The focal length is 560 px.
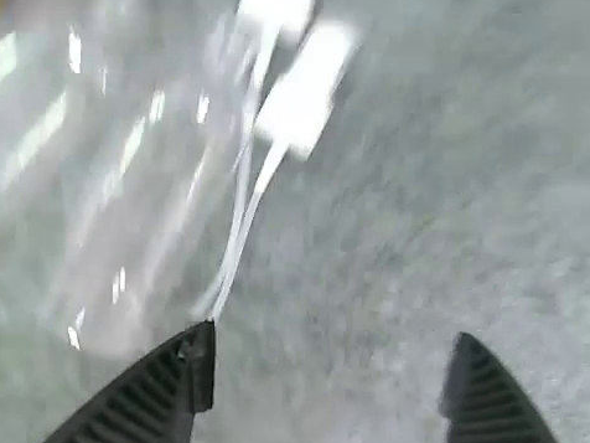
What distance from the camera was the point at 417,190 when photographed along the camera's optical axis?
217 mm

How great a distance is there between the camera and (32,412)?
0.22 m

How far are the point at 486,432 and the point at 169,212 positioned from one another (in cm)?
14.2

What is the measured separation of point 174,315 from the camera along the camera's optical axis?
0.714 ft

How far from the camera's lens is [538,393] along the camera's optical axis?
24.9 cm

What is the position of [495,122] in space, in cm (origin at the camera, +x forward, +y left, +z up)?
(21.4, -7.4, 3.7)

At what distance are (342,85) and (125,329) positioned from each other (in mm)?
124

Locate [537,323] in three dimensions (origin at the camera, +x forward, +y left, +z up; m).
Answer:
(0.239, -0.102, -0.043)

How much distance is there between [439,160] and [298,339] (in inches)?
3.52

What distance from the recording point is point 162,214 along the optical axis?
0.21m

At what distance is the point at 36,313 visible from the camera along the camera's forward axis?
21.0 cm

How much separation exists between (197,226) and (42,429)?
0.353ft

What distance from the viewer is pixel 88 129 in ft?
0.64

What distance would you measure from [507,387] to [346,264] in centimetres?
11.7

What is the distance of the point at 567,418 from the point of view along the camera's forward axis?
254 mm

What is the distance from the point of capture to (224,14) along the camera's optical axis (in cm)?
19.1

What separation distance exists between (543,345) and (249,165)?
14.9 centimetres

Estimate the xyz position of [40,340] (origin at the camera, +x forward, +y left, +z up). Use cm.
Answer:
(21.3, 9.9, -4.6)
